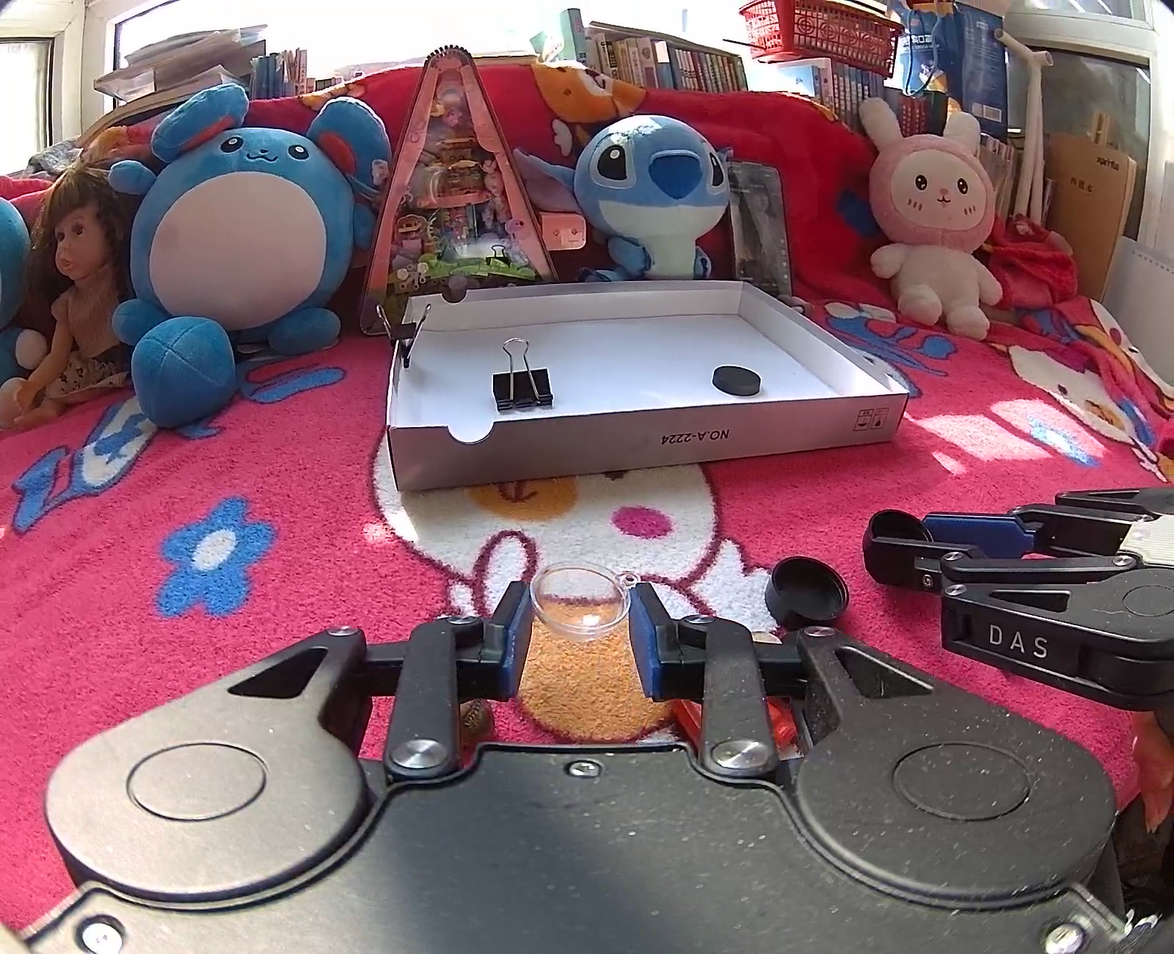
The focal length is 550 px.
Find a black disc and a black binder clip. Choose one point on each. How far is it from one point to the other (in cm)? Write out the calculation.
Black disc: pixel (737, 380), depth ≈ 35.4 cm
Black binder clip: pixel (521, 388), depth ≈ 32.3 cm
Difference across the image ≈ 14.0 cm
Depth difference = 35.4 - 32.3 = 3.1 cm
Straight-line distance = sqrt(difference across the image^2 + depth difference^2) = sqrt(14.0^2 + 3.1^2) = 14.3 cm
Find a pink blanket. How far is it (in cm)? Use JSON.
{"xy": [219, 470], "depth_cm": 25.9}
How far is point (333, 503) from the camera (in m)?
0.242
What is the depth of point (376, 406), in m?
0.323
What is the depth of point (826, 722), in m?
0.071
